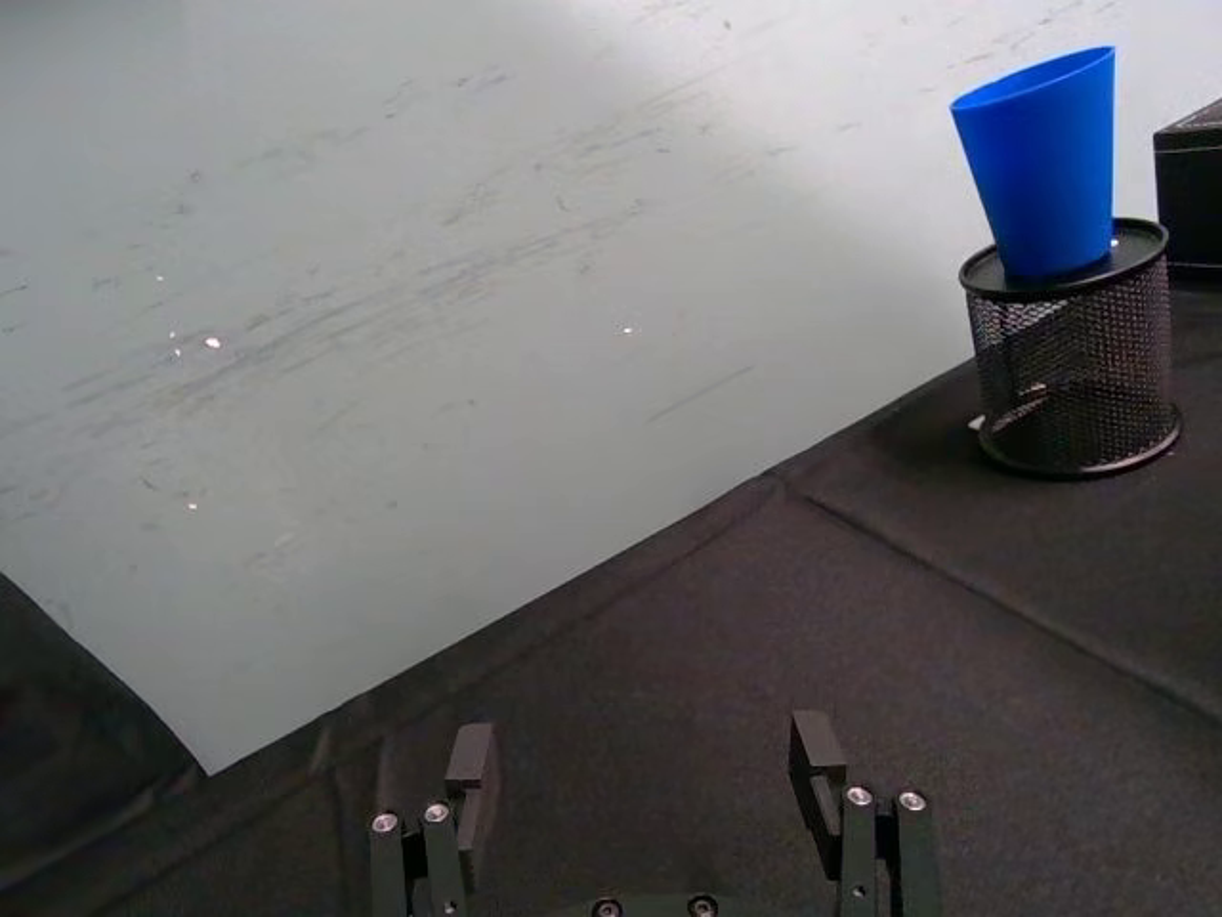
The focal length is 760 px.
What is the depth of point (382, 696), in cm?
41.6
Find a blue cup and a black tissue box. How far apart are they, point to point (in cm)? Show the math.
Blue cup: at (1037, 128), depth ≈ 30.4 cm
Black tissue box: at (1190, 144), depth ≈ 45.2 cm
Gap across the image ≈ 18.5 cm
Depth gap = 45.2 - 30.4 = 14.8 cm
Distance = √(gap across the image² + depth gap²) = √(18.5² + 14.8²) = 23.7 cm
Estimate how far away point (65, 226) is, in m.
0.55
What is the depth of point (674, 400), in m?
0.74
